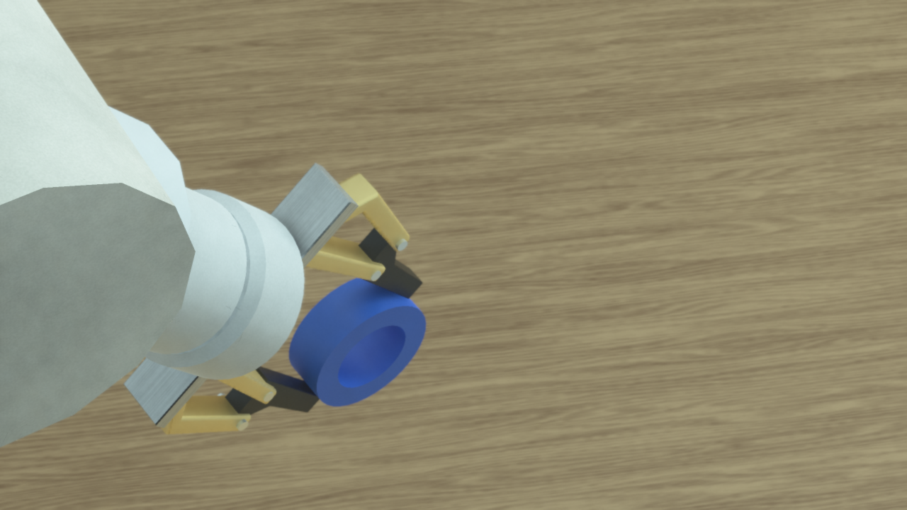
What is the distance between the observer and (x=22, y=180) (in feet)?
1.826

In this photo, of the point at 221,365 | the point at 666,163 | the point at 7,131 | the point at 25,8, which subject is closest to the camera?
the point at 7,131

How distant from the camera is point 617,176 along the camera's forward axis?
2237mm

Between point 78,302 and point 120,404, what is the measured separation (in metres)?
1.438

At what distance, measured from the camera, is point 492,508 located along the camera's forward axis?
77.82 inches

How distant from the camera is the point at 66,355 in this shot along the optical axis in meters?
0.615

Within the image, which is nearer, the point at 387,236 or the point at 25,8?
the point at 25,8

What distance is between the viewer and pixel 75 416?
200.6 cm

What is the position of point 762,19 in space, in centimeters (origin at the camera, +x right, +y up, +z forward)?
(34.4, 26.3, 239.5)

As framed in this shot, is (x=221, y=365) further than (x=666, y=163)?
No

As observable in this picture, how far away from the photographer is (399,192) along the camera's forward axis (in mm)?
2202

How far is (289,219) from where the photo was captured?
2.475 ft

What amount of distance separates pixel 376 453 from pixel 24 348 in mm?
1412

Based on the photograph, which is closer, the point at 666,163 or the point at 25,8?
the point at 25,8

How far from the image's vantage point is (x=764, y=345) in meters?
2.115

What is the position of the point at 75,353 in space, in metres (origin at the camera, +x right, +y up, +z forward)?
(-0.109, -0.028, 0.617)

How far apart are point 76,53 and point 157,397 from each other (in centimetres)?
157.6

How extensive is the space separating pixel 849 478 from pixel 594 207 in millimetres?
391

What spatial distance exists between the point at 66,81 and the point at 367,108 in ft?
5.491

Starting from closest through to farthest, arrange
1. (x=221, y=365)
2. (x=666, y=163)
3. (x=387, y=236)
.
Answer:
(x=221, y=365) < (x=387, y=236) < (x=666, y=163)

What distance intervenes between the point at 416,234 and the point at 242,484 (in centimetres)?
34.2

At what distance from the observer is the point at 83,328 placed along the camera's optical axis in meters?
0.610

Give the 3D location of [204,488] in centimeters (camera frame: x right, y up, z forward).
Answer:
(-22.8, -21.4, 196.7)
